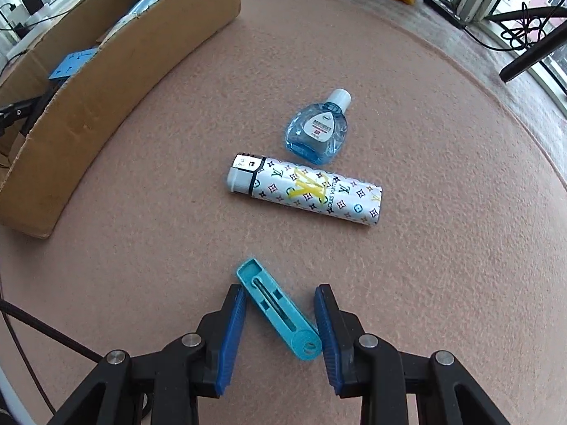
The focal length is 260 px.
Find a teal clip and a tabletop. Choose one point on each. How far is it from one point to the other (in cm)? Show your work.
Teal clip: pixel (278, 318), depth ≈ 10.8 cm
Tabletop: pixel (465, 270), depth ≈ 12.7 cm
Difference across the image ≈ 11.7 cm
Depth difference = 12.7 − 10.8 = 1.9 cm
Distance = √(difference across the image² + depth difference²) = √(11.7² + 1.9²) = 11.9 cm
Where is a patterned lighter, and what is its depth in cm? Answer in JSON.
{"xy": [305, 191], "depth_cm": 12.8}
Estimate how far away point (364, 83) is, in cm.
15.7
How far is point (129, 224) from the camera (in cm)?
13.5
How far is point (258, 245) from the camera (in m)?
0.13
